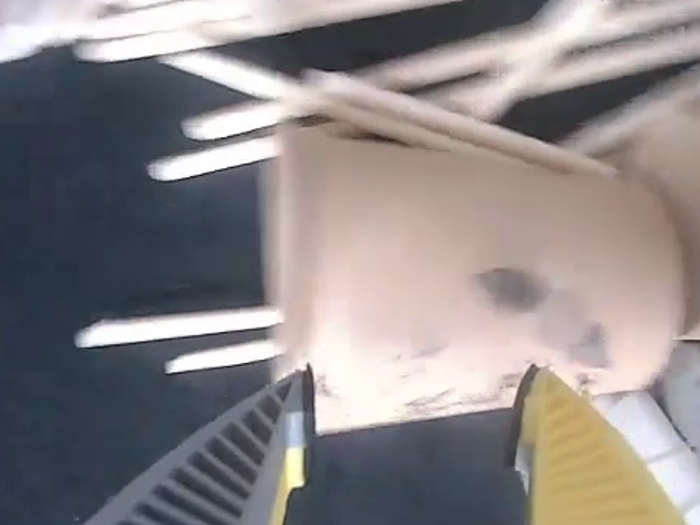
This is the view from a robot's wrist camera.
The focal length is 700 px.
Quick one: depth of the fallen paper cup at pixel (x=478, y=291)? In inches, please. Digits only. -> 5.9
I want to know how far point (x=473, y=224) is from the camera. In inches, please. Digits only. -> 5.9
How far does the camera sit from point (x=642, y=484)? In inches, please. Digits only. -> 3.8
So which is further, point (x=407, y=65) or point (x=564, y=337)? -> point (x=407, y=65)
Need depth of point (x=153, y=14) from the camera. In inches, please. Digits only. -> 7.1
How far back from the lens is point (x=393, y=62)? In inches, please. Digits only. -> 7.3
